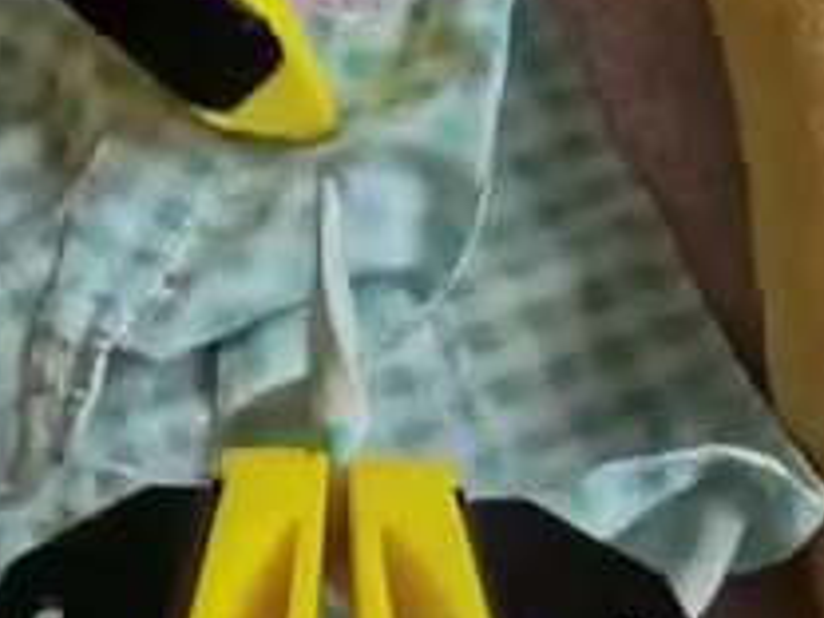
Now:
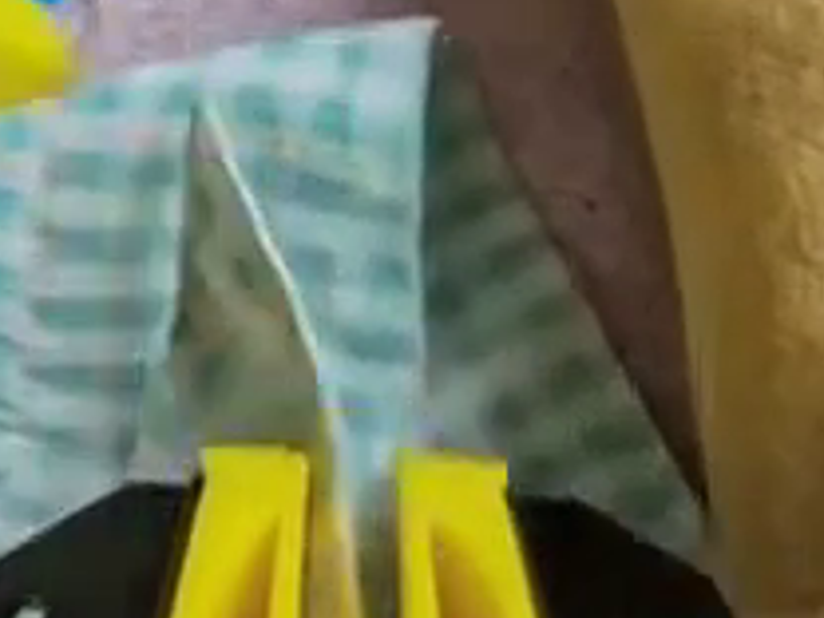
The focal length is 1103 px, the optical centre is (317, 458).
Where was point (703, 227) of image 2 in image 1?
[768, 126]
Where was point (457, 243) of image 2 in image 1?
[562, 173]
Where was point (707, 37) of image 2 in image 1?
out of view
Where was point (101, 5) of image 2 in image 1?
out of view
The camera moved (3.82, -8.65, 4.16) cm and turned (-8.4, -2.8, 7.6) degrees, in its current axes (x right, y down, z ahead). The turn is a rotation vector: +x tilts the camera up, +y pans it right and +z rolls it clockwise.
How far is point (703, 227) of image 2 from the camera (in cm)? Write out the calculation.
In image 1: (768, 126)
Lens distortion: too large to triangulate
Estimated depth ~ 17.8 cm
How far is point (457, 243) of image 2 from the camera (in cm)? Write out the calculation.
In image 1: (562, 173)
Lens distortion: too large to triangulate
Estimated depth ~ 23.8 cm
